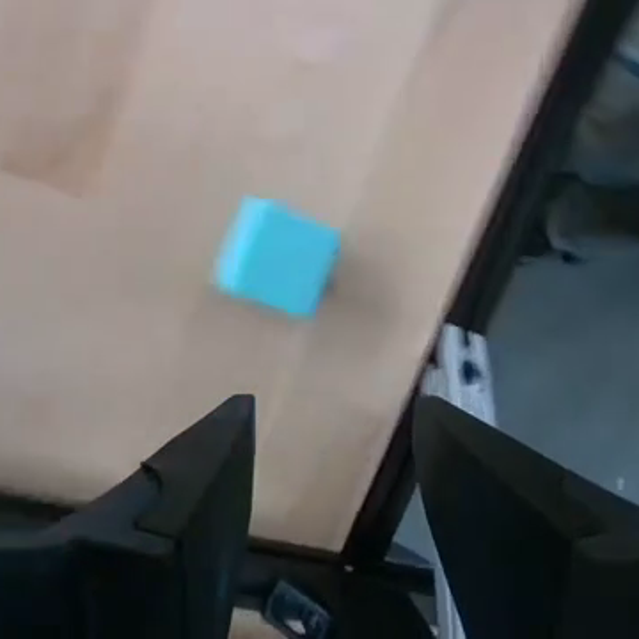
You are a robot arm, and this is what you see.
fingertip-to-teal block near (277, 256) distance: 98 millimetres
